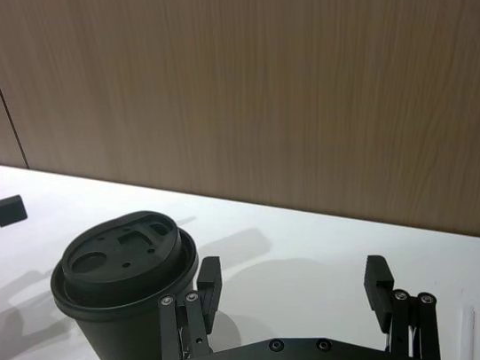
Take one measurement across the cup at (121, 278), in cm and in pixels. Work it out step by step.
Physical size: about 9.4 cm
Edges: (94, 350), (148, 211)
Size in pixels = sqrt((148 - 94)^2 + (350 - 211)^2) = 149 px
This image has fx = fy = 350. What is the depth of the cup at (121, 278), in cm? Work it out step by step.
Distance from the camera = focal length * physical size / size in pixels = 350 * 9.4 / 149 = 22.1 cm
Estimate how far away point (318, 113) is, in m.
0.394
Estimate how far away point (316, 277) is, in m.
0.345
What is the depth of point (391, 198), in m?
0.413
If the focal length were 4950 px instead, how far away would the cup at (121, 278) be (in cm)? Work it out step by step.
Distance from the camera = focal length * physical size / size in pixels = 4950 * 9.4 / 149 = 312.3 cm
